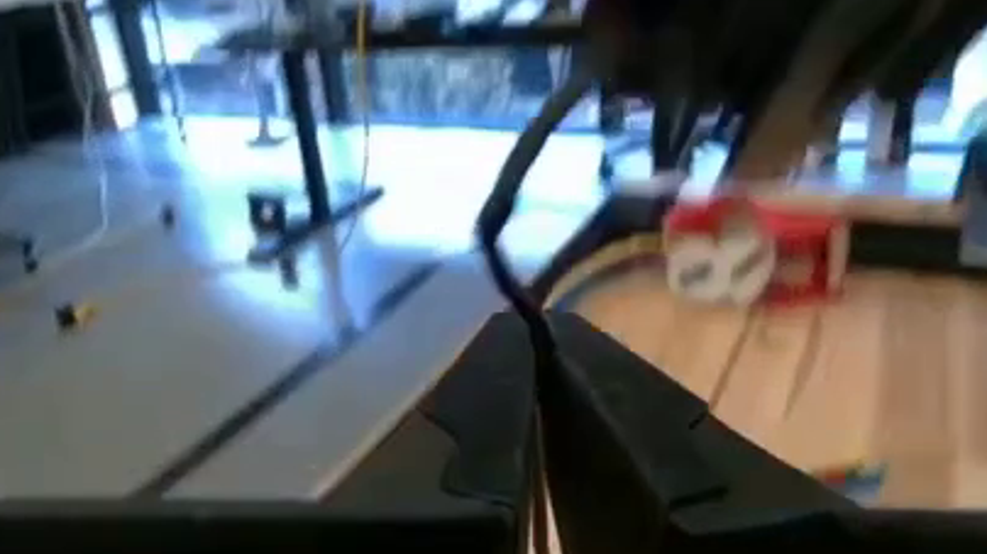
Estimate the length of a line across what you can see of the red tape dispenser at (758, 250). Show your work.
Real size ~ 13.1 cm
Endpoints: (665, 250), (846, 250)
Apparent size = 846 - 665 = 181 px
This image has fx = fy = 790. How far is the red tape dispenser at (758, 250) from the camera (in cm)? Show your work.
Distance = focal length * real size / apparent size = 790 * 13.1 / 181 = 57.2 cm
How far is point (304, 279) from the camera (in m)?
2.780
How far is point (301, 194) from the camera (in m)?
3.386
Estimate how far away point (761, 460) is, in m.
0.063
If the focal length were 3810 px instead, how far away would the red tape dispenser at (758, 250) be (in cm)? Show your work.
Distance = focal length * real size / apparent size = 3810 * 13.1 / 181 = 275.8 cm
